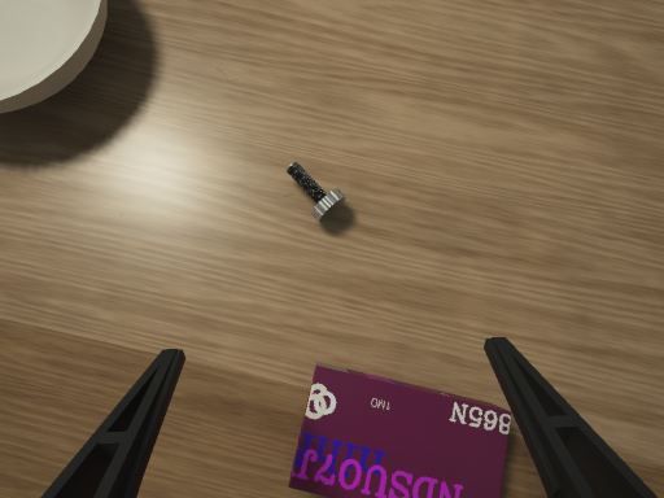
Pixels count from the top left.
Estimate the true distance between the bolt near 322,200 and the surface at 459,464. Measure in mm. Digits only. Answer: 134
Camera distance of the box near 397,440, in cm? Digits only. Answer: 16.8
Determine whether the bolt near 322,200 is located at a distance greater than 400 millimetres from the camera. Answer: no
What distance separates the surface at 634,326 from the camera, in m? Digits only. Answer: 0.205
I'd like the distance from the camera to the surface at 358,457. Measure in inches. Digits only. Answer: 6.5
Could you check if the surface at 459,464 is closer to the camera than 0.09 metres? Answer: no
